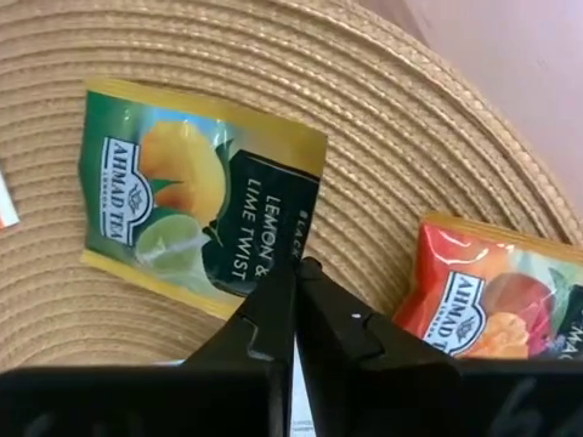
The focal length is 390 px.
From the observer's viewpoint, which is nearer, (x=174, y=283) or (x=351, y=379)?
(x=351, y=379)

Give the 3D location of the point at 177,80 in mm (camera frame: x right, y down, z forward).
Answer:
(-36, -43, 121)

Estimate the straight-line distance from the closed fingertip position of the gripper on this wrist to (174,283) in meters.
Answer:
0.045

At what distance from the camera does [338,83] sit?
12.2 cm

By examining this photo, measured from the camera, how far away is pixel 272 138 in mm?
117

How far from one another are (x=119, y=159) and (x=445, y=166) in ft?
0.330

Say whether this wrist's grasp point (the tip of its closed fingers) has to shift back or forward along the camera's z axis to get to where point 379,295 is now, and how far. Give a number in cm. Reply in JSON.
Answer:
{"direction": "forward", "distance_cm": 2.1}

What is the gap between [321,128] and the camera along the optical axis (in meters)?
0.123

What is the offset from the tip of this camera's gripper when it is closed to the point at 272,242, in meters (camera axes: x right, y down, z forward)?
(-0.009, -0.010, 0.011)

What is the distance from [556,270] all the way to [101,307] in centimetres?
14.6

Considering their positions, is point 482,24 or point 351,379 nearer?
point 351,379

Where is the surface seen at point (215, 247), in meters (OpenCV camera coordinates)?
(-0.024, 0.009, 0.123)

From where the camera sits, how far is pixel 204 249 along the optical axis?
0.123 m

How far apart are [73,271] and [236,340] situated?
0.309 feet

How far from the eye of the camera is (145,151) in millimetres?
119

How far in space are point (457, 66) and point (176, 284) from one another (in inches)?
4.34

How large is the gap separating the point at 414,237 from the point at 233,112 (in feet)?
0.224

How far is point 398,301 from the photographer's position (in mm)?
131

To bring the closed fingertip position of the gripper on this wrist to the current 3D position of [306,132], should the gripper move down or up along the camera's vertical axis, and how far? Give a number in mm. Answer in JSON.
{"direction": "up", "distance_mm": 43}

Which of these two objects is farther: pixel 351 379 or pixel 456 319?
pixel 456 319

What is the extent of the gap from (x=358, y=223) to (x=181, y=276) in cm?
5.9

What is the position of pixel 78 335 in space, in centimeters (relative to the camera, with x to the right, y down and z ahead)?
(-7.5, 4.1, 13.4)

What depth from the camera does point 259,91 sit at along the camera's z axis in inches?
4.78

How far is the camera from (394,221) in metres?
0.127

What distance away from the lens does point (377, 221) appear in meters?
0.127
